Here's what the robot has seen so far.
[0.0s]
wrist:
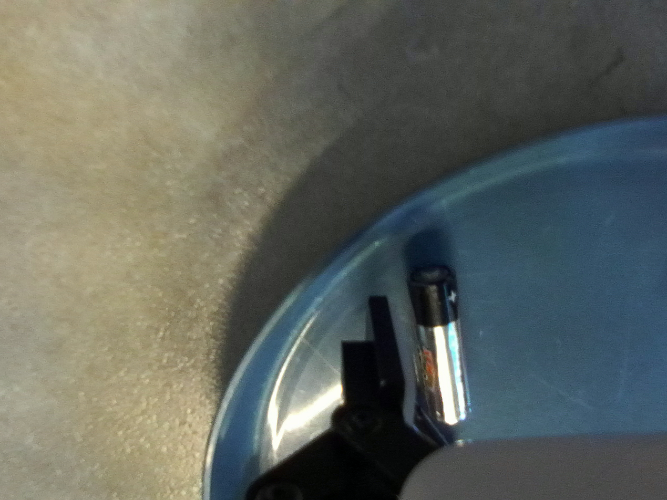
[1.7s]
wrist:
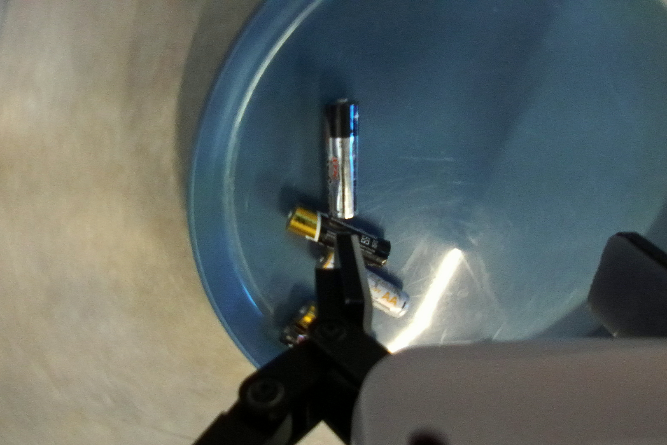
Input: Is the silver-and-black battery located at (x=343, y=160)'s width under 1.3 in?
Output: yes
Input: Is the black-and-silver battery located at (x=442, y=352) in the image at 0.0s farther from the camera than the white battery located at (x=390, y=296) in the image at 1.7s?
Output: no
